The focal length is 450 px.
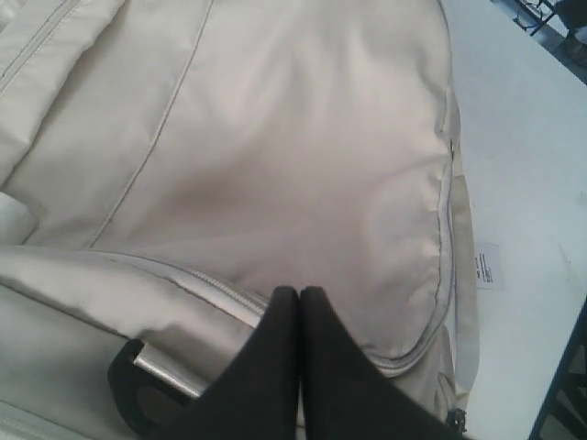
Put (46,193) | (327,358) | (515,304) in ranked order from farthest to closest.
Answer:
(515,304)
(46,193)
(327,358)

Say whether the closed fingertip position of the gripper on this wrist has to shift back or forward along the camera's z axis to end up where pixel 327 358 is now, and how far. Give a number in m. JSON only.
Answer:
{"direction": "back", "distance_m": 0.038}

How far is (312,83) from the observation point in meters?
0.37

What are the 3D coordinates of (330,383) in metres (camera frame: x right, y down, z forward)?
(0.006, 0.030, 0.073)

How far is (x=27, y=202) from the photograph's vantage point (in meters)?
0.28

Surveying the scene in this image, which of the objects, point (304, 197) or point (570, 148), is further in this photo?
point (570, 148)

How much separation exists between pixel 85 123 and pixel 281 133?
0.14m

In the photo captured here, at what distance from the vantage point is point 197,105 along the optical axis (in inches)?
13.25

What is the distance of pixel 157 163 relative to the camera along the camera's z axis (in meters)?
0.31

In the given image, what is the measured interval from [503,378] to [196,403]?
0.42 m

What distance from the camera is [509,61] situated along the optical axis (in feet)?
2.19

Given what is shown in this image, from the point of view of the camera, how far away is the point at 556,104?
2.127 ft

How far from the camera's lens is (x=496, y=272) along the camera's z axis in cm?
47.0

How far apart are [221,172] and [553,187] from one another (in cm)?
44.1

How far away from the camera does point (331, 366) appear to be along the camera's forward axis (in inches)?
3.11

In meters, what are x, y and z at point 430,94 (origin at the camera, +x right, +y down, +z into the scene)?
(0.104, -0.079, 0.340)

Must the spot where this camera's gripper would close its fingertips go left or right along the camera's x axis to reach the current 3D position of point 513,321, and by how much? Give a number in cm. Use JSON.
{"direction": "right", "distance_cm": 21.5}

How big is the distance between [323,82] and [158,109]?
0.437 ft

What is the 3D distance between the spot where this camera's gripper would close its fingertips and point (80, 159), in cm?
22.9

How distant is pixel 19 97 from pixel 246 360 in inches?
11.00

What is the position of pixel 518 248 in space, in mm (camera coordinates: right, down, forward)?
(247, 53, 496)

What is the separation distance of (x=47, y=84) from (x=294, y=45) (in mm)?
187

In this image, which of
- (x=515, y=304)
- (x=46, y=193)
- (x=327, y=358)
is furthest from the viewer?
(x=515, y=304)

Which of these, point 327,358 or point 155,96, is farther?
point 155,96

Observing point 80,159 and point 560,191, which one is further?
point 560,191

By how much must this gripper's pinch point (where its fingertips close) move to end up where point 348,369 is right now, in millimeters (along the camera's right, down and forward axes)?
(8, -3, -42)

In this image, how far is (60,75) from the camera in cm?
30.0
